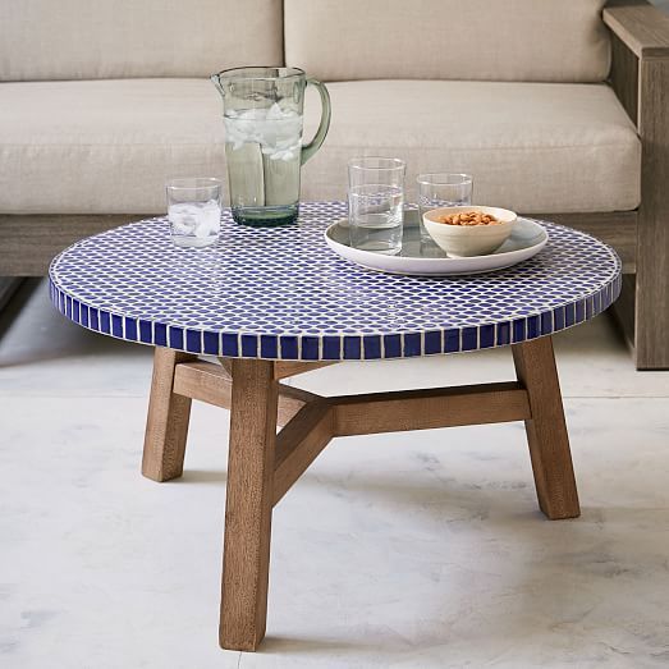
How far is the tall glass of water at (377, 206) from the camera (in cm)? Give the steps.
Opposite edges: (377, 157), (373, 251)
Real size ≈ 13.8 cm
Apparent size = √((377 − 373)² + (251 − 157)²) = 94 px
Focal length ≈ 2420 px
Depth = focal length × real size / apparent size = 2420 × 13.8 / 94 = 355.3 cm
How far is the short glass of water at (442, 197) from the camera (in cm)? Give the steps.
Opposite edges: (429, 173), (429, 240)
Real size ≈ 9.8 cm
Apparent size = 240 − 173 = 67 px
Depth = focal length × real size / apparent size = 2420 × 9.8 / 67 = 354.0 cm
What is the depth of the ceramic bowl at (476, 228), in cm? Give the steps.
Opposite edges: (423, 223), (517, 217)
Real size ≈ 13.4 cm
Apparent size = √((517 − 423)² + (223 − 217)²) = 94 px
Depth = focal length × real size / apparent size = 2420 × 13.4 / 94 = 345.0 cm
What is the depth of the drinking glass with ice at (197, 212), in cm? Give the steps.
Opposite edges: (194, 178), (194, 247)
Real size ≈ 10.2 cm
Apparent size = 247 − 178 = 69 px
Depth = focal length × real size / apparent size = 2420 × 10.2 / 69 = 357.7 cm
